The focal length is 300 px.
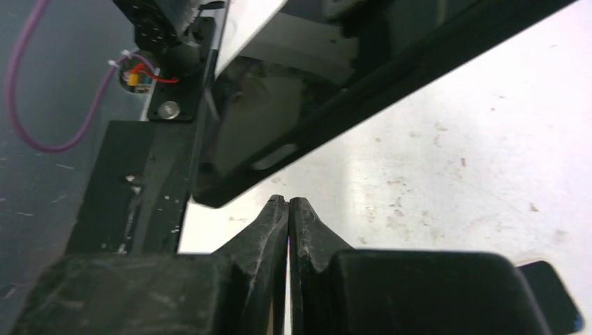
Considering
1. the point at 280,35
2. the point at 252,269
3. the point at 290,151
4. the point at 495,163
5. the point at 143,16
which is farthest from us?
the point at 495,163

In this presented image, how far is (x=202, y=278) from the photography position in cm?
3.4

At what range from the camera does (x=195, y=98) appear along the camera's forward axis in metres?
0.434

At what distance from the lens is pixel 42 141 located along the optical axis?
0.424 m

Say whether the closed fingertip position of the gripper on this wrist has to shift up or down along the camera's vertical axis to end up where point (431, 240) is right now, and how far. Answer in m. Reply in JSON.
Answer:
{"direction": "down", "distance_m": 0.066}

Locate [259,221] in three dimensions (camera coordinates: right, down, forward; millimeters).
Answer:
(-12, 20, 109)

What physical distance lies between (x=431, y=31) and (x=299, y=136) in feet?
0.135

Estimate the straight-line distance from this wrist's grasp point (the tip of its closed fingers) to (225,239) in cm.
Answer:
23.2

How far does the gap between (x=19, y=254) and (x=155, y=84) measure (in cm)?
27.4

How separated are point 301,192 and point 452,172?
0.627 ft

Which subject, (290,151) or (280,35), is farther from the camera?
(280,35)

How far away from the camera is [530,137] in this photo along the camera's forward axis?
394 mm

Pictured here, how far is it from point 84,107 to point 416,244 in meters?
0.494

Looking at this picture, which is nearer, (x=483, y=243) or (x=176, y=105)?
(x=483, y=243)

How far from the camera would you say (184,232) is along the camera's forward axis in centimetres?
36.3

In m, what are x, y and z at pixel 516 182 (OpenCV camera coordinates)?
(0.276, 0.019, 0.370)

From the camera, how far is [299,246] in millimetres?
88

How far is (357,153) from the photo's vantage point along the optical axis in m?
0.396

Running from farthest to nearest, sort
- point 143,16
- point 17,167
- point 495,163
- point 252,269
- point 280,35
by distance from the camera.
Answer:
point 17,167 > point 495,163 > point 143,16 > point 280,35 > point 252,269

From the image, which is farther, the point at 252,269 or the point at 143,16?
the point at 143,16

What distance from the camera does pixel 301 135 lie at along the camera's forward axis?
0.086 meters

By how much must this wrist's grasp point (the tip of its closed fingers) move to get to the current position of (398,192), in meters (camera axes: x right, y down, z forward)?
(0.132, 0.014, 0.222)

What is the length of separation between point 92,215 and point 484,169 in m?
0.494

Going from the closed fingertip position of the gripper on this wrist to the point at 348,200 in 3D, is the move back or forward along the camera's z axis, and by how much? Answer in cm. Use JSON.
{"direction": "forward", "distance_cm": 22.1}

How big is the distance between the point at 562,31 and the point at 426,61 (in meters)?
0.586

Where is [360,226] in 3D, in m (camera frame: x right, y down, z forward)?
(0.079, 0.070, 0.357)

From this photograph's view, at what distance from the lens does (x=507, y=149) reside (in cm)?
38.9
